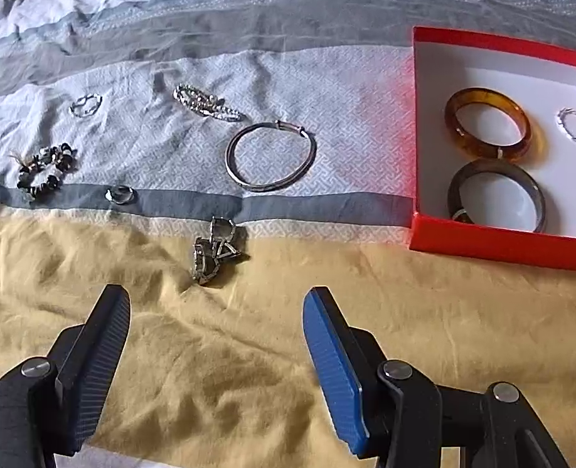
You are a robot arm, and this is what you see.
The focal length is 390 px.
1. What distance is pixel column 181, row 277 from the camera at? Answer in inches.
9.5
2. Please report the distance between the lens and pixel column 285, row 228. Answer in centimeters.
25.4
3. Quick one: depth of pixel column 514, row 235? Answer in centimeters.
19.3
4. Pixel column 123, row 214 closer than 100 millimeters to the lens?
no
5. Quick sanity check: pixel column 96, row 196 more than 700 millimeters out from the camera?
no
